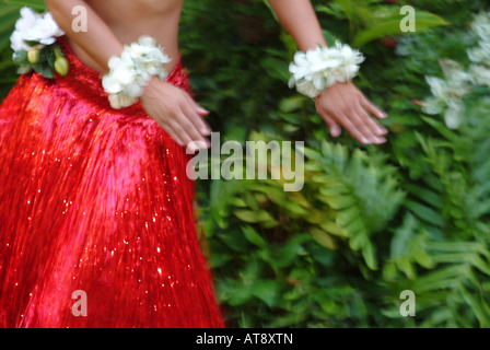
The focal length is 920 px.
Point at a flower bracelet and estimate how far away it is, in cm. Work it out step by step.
Position in the image: (324, 68)
Opposite edges: (289, 81), (362, 55)
Size in the image = sqrt((362 - 289)^2 + (81 - 55)^2) = 77 px
True size ≈ 13.0 cm
Distance = focal length * true size / size in the image = 920 * 13.0 / 77 = 155.3 cm
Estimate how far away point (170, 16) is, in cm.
151.9
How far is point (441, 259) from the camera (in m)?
1.799
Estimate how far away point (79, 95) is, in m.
1.551
